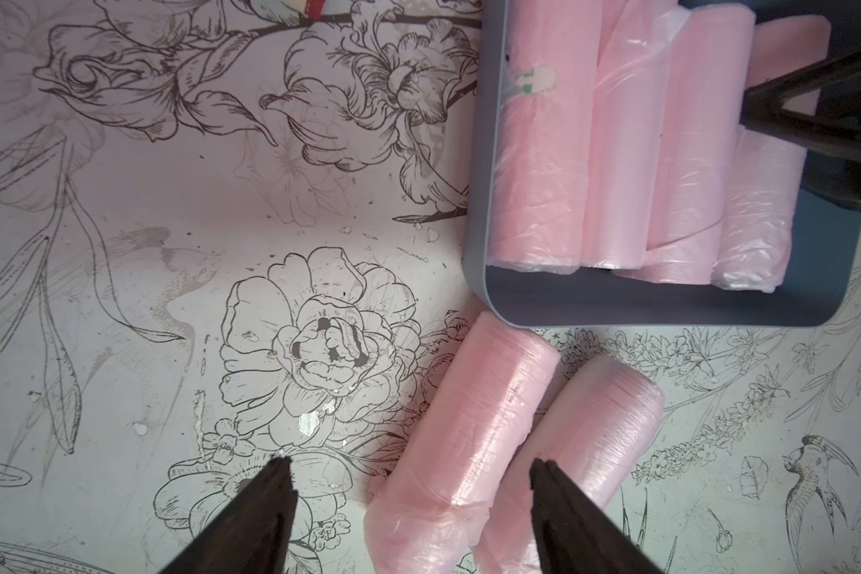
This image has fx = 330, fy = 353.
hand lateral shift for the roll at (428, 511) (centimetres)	right: 0.6
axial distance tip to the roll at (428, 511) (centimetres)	3.6
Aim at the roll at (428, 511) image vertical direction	down
